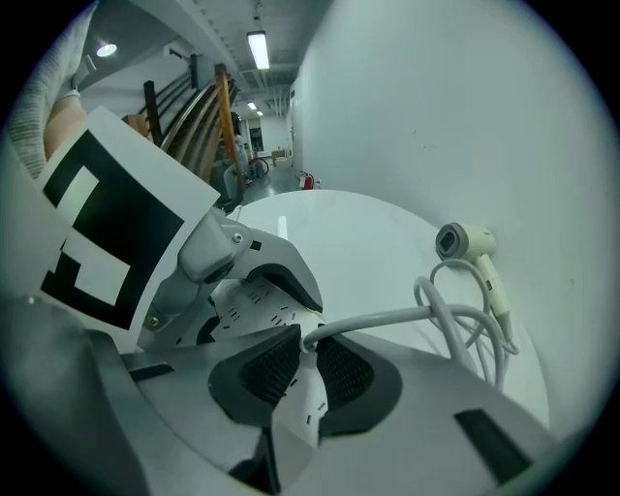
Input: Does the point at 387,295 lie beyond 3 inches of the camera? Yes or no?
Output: yes
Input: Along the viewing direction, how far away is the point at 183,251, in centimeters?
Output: About 4.5 centimeters.
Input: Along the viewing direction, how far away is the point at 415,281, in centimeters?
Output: Its depth is about 19.3 centimeters.
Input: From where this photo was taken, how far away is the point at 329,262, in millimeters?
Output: Around 233 millimeters.
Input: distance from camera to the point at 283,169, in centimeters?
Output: It's 348.5 centimeters away.
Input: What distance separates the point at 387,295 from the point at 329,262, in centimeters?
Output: Somewhere around 10.1 centimeters.
